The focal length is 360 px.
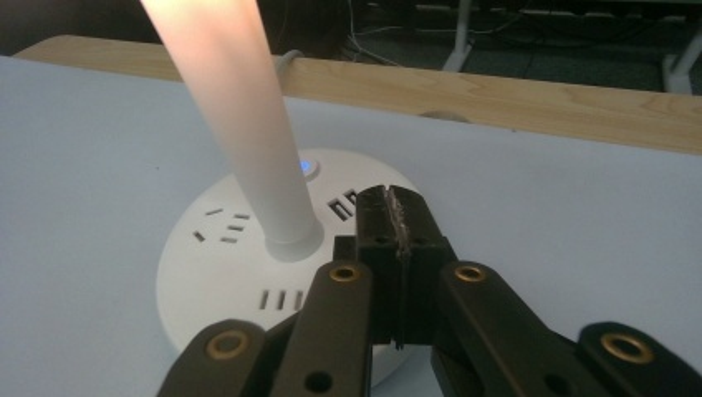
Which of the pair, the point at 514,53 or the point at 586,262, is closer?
the point at 586,262

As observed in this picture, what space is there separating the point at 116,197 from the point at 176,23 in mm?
185

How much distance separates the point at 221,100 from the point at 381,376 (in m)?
0.088

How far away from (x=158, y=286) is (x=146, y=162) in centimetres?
13.3

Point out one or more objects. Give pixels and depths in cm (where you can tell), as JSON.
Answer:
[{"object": "small blue light", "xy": [305, 166]}, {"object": "white stem", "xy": [240, 124], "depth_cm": 9.5}]

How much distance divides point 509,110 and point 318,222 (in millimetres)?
200

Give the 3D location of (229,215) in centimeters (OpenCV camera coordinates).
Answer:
(-5.3, 0.7, 15.9)

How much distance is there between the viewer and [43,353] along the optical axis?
0.516 ft

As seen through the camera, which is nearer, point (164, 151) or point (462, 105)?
point (164, 151)

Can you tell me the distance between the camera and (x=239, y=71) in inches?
3.32

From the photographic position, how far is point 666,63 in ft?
4.313

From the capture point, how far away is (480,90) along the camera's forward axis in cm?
29.2

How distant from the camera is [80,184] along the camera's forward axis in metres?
0.233

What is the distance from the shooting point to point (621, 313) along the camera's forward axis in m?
0.144

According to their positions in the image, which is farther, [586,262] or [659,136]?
[659,136]

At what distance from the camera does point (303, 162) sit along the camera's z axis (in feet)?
0.571

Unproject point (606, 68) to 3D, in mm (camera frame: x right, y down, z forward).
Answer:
(986, -502, 1365)

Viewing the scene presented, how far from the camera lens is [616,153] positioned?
0.203m
